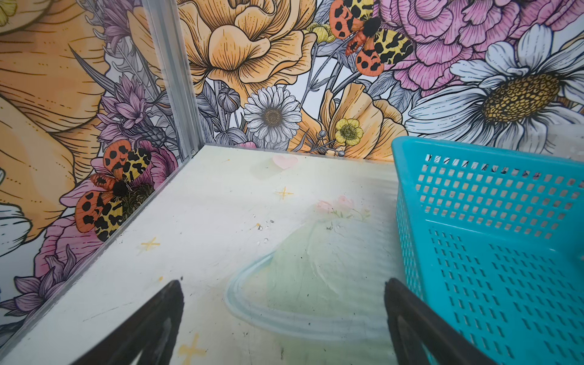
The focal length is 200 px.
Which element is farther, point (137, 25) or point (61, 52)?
point (137, 25)

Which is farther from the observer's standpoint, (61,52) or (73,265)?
(73,265)

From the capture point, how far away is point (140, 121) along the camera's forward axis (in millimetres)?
356

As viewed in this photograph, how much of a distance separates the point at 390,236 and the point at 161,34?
19.19 inches

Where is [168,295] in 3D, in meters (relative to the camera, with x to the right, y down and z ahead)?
(-0.048, 0.046, 0.084)

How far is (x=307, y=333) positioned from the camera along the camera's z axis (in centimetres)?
18.9

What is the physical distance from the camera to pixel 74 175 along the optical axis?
263 mm

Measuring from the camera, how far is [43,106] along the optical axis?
226mm

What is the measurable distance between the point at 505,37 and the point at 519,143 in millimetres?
198

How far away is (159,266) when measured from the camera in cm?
23.5

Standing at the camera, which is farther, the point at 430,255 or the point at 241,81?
the point at 241,81

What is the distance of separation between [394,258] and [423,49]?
1.070 feet

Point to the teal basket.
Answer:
[408, 240]

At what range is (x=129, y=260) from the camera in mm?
240

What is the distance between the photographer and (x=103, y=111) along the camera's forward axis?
0.955 feet

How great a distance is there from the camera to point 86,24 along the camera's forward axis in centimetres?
25.9

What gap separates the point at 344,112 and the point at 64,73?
423 mm

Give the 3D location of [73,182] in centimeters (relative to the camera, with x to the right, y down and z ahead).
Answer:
(-27.0, 0.8, 26.2)
